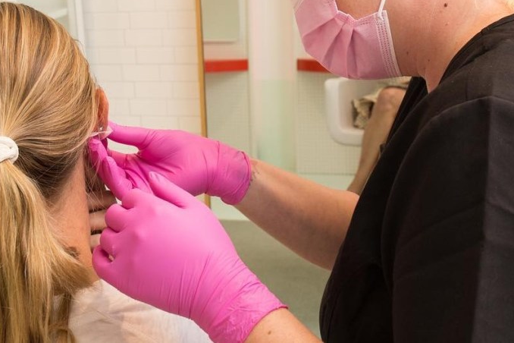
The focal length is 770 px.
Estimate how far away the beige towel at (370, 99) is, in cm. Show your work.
Endpoints: (355, 127), (407, 77)
Actual size ~ 24.1 cm
Size in pixels = sqrt((407 - 355)**2 + (127 - 77)**2) = 72 px
Distance from the camera = focal length * actual size / size in pixels = 770 * 24.1 / 72 = 257.7 cm
